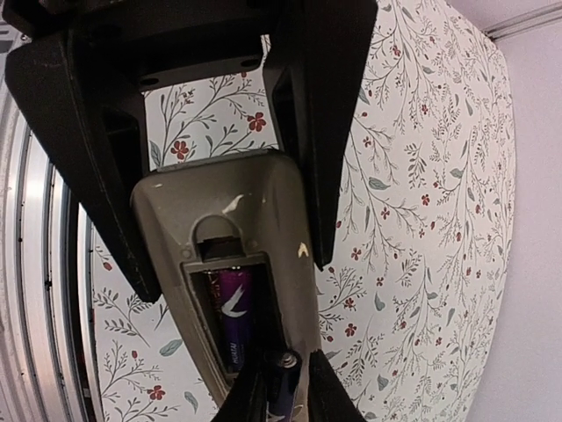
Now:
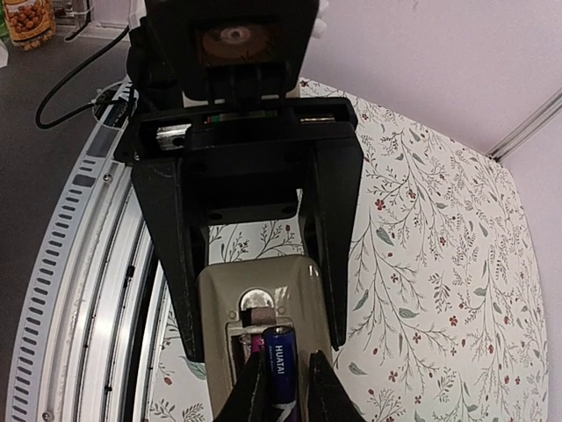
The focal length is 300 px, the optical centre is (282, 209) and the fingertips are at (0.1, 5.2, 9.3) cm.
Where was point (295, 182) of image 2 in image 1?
[261, 29]
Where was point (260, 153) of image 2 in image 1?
out of view
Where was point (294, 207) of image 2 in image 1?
[258, 58]
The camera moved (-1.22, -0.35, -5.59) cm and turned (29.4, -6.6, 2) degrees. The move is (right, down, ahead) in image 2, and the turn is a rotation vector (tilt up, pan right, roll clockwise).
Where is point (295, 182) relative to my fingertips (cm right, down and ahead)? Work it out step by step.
Match in image 1: (261, 29)
Lens distortion: too large to triangulate
Estimated depth ≈ 14.6 cm
Right of the camera = (x - centre x) × depth / focal length = (295 - 282) × 14.6 / 300 = 0.6 cm
Down from the camera = (y - centre y) × depth / focal length = (182 - 209) × 14.6 / 300 = -1.3 cm
From the fingertips = (right, down, depth) - fingertips = (0.6, -1.3, 14.6) - (0.1, 5.2, 9.3) = (0.5, -6.5, 5.3) cm
Between the fingers? no
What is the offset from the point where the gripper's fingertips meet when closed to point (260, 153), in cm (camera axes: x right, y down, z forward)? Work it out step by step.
Match in image 1: out of view, so can't triangulate
Estimated depth ≈ 11.7 cm
Right of the camera = (x - centre x) × depth / focal length = (260 - 282) × 11.7 / 300 = -0.9 cm
Down from the camera = (y - centre y) × depth / focal length = (153 - 209) × 11.7 / 300 = -2.2 cm
From the fingertips = (right, down, depth) - fingertips = (-0.9, -2.2, 11.7) - (0.1, 5.2, 9.3) = (-1.0, -7.4, 2.4) cm
Between the fingers? no
